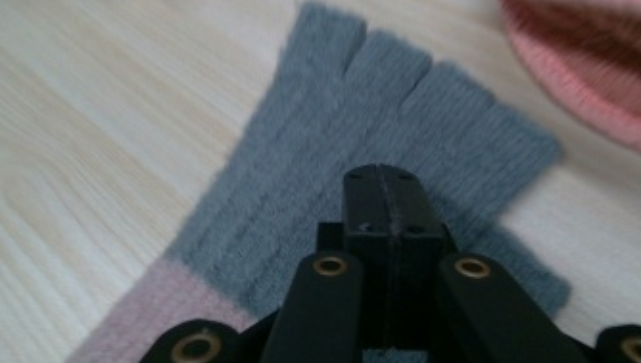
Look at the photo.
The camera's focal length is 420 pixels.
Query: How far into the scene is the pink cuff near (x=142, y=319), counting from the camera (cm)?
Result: 12.9
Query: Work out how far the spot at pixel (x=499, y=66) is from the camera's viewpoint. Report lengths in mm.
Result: 143
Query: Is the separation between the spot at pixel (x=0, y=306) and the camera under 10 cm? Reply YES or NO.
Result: NO.
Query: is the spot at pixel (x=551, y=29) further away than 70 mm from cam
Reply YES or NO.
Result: YES.
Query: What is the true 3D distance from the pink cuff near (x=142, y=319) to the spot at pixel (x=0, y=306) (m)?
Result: 0.049
